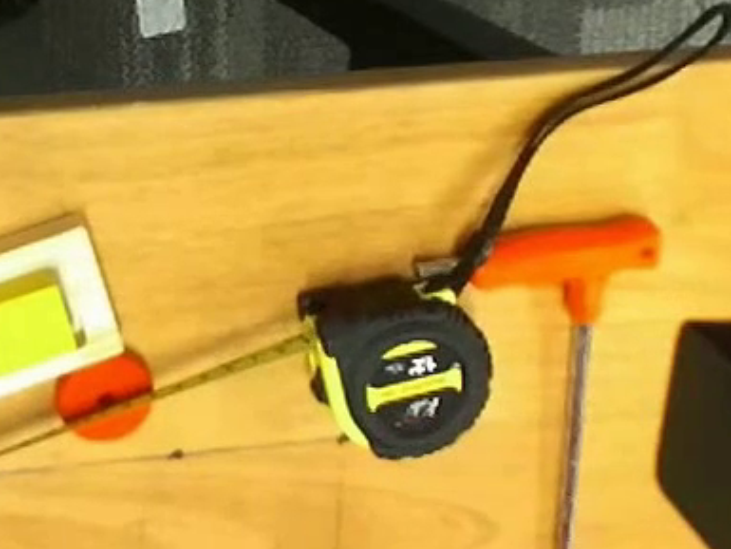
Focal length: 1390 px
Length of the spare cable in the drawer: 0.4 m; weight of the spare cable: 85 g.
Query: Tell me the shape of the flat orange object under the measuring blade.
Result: It is round, like a disc.
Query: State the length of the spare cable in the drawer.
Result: The spare cable is 0.4 m long.
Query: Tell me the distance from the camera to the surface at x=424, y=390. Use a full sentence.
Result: In this image, the depth of the surface at x=424, y=390 is roughly 530 millimetres.
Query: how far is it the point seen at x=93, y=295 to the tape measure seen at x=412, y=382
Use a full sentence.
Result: The 3D distance between the point seen at x=93, y=295 and the tape measure seen at x=412, y=382 comes to 120 millimetres.
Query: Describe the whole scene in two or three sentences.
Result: A black and yellow tape measure with a dark wrist strap lies on a light wooden surface, its blade pulled out to the left across a round orange object. To its right is a tool with an orange T-shaped handle and a metal shaft, next to a dark object at the edge of the view. On the left is a pale frame with something yellow inside, and a grey floor is visible beyond the edge of the surface.
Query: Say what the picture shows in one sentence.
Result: The picture shows a partly extended tape measure on a wooden surface, with an orange-handled tool and a few other objects around it.
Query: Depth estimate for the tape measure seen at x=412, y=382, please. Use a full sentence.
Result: The depth of the tape measure seen at x=412, y=382 is 526 millimetres.
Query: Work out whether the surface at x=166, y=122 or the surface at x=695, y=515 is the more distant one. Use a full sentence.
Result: Depth comparison of the surface at x=166, y=122 and the surface at x=695, y=515: the farther is the surface at x=166, y=122.
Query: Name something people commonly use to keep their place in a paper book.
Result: A bookmark.
